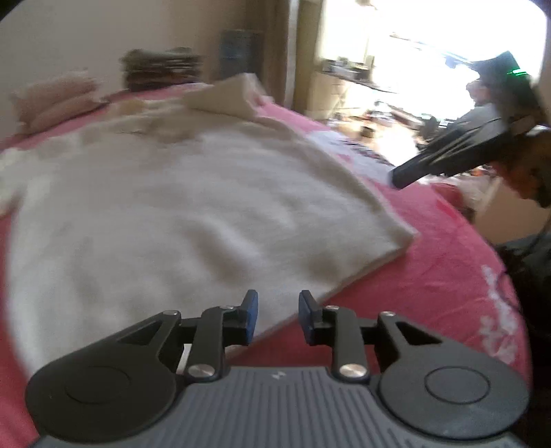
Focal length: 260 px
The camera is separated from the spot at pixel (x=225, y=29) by 1.426m.
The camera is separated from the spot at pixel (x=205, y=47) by 1.444m.
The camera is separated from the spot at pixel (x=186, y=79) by 0.755m.
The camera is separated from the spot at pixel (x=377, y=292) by 0.215m.
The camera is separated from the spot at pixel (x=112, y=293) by 0.178m.
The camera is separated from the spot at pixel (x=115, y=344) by 0.063m.
